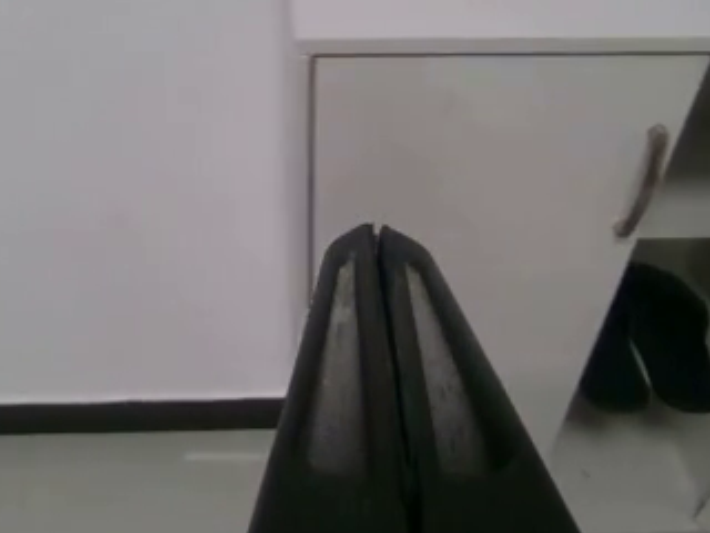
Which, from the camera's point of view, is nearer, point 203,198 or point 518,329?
point 518,329

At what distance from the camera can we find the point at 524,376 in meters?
0.611

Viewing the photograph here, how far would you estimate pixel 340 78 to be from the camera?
398mm

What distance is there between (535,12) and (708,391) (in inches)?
18.82

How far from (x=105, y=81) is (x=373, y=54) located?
0.380m

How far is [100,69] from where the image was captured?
66.6 centimetres

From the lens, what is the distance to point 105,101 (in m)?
0.686

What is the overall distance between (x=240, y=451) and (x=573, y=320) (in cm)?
60.1

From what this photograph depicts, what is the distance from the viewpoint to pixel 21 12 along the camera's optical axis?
624mm

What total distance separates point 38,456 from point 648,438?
82.3 centimetres

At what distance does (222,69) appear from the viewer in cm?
67.5

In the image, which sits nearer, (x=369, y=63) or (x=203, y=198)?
(x=369, y=63)

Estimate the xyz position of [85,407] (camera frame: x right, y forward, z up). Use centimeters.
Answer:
(-37.5, 98.2, -19.6)

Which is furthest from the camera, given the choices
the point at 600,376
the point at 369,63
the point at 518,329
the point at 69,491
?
the point at 69,491

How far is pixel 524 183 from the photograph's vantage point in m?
0.469

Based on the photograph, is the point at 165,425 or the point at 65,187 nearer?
the point at 65,187

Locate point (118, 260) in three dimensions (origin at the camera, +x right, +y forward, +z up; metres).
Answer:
(-0.273, 0.822, 0.006)

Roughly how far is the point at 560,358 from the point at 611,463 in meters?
0.379

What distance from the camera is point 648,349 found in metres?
0.766

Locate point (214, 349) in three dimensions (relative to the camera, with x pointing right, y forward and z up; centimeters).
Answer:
(-18.6, 94.2, -10.9)

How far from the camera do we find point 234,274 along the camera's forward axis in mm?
852

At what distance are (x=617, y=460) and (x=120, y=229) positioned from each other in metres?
0.661

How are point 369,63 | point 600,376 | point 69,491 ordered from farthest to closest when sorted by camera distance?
point 69,491, point 600,376, point 369,63
